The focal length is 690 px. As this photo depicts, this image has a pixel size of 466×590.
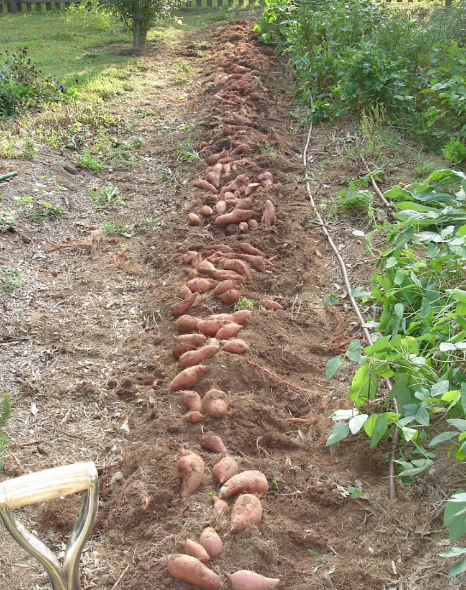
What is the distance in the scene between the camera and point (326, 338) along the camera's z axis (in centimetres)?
353

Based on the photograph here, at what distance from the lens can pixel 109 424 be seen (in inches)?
121

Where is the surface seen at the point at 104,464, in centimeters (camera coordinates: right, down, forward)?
(-53, 70, 282)

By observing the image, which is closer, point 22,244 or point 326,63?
point 22,244

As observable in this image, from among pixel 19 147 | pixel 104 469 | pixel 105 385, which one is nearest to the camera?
pixel 104 469

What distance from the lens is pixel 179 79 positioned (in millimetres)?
8119

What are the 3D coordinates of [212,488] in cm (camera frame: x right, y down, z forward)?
(-8, 72, 254)

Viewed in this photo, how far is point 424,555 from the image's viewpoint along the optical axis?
2264mm

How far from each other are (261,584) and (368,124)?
416cm

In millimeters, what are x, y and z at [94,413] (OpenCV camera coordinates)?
(-635, 540, 3140)

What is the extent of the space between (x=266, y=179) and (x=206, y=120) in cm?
157

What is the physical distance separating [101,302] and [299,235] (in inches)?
54.0

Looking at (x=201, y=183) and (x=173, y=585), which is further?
(x=201, y=183)

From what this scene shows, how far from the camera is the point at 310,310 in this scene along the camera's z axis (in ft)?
12.4

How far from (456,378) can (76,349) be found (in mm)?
1941

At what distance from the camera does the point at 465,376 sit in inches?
103

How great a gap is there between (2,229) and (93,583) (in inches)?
114

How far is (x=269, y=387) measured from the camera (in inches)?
124

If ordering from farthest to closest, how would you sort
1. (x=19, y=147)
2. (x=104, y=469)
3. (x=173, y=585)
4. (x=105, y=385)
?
1. (x=19, y=147)
2. (x=105, y=385)
3. (x=104, y=469)
4. (x=173, y=585)

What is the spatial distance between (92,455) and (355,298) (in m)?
1.67

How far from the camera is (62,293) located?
4112 millimetres

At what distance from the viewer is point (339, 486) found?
2.61 m

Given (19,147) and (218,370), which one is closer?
(218,370)
